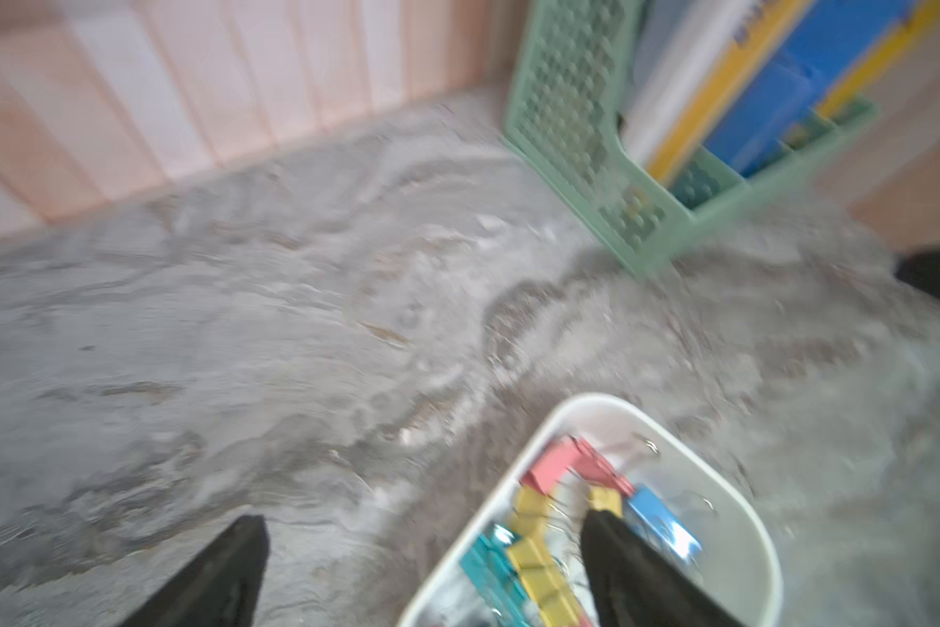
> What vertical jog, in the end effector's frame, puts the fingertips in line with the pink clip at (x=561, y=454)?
Move 0.129 metres down.
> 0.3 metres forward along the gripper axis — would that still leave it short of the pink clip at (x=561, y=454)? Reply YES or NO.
NO
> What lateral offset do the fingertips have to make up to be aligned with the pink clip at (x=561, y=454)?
0.111 metres to the right or so.
